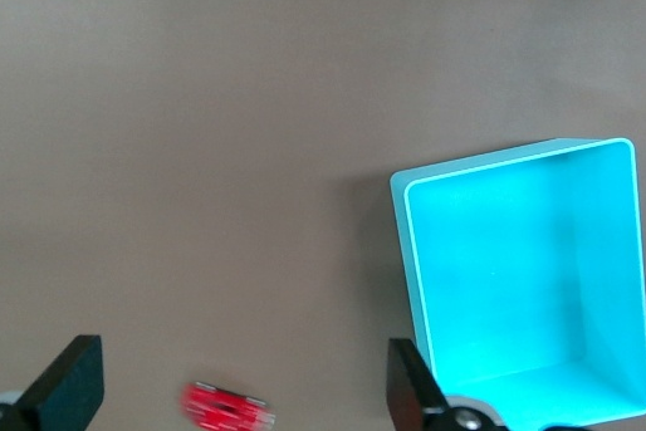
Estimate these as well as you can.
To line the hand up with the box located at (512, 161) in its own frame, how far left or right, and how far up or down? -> Right by 10.0 inches / up by 1.2 inches
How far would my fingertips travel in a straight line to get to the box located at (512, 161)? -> Approximately 16.8 inches
